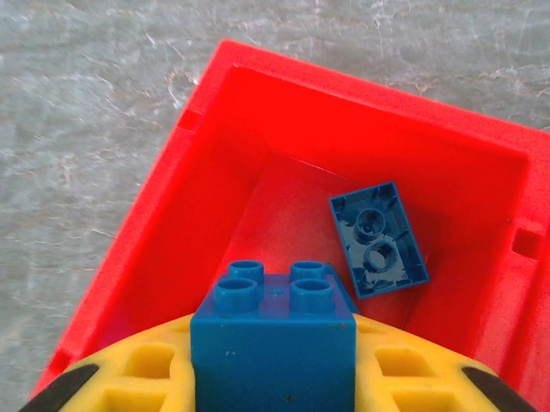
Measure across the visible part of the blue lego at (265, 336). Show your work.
Physical span: about 3.1 cm
Opposite edges: (191, 336), (355, 336)
Apparent span = 355 - 191 = 164 px
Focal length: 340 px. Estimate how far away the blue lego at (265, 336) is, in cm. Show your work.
Depth = focal length * physical span / apparent span = 340 * 3.1 / 164 = 6.4 cm
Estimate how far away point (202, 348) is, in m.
0.06
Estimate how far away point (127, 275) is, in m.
0.11
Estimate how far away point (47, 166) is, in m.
0.22
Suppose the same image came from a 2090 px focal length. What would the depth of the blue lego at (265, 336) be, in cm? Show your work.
Depth = focal length * physical span / apparent span = 2090 * 3.1 / 164 = 39.5 cm
